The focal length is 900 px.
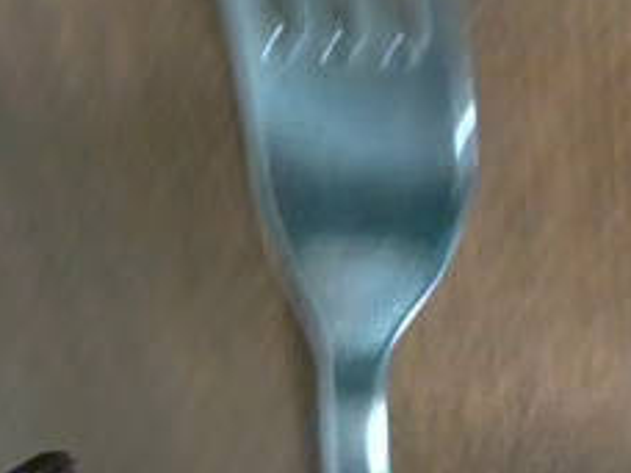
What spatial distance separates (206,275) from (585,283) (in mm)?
50

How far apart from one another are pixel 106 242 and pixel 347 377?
0.04 meters

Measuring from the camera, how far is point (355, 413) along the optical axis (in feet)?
0.41

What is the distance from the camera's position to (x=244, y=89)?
10.9 centimetres

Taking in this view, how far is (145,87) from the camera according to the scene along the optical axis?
11.3 centimetres

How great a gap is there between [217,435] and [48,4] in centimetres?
6.5

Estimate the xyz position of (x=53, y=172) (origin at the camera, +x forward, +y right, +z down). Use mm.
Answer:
(124, -34, -9)

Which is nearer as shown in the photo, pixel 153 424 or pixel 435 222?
pixel 435 222

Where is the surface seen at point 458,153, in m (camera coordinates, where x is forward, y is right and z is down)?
(0.104, 0.017, -0.010)

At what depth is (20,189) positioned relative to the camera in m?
0.13

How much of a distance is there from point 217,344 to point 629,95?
2.60 inches

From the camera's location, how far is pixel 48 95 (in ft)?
0.39

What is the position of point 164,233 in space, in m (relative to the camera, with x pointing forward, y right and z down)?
(0.123, -0.019, -0.001)

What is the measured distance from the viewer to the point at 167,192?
119mm

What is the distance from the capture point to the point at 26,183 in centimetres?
12.6

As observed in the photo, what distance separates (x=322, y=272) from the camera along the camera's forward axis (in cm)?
11.7

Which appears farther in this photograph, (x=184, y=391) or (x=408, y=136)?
(x=184, y=391)

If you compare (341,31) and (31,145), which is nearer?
(341,31)

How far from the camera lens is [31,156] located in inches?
4.87
